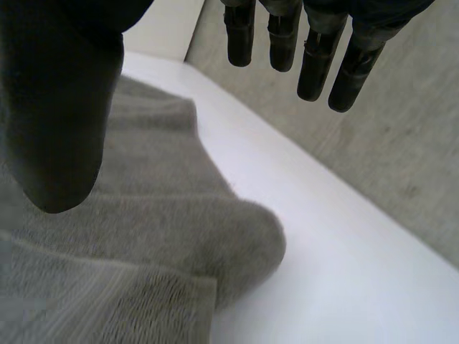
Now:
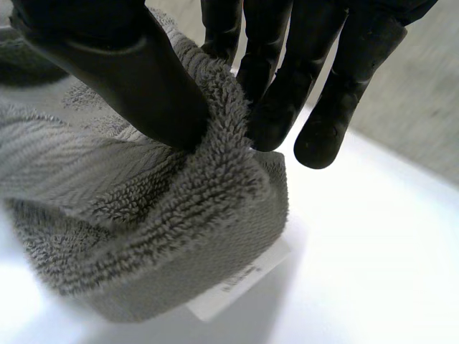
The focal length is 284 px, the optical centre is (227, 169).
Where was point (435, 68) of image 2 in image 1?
out of view
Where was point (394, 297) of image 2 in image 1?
out of view
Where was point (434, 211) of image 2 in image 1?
out of view
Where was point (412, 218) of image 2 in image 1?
out of view
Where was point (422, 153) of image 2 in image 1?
out of view
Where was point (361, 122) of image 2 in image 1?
[439, 239]
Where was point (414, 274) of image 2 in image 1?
out of view
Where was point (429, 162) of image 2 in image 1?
out of view
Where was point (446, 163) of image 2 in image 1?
out of view
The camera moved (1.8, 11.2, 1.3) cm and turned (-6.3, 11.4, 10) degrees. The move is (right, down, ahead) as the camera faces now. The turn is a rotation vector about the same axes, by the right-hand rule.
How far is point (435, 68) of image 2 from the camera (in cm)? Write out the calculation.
Same point in image 1: out of view, so can't triangulate
Estimated depth ≈ 52.6 cm
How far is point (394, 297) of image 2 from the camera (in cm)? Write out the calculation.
Same point in image 1: out of view, so can't triangulate
Estimated depth ≈ 30.9 cm
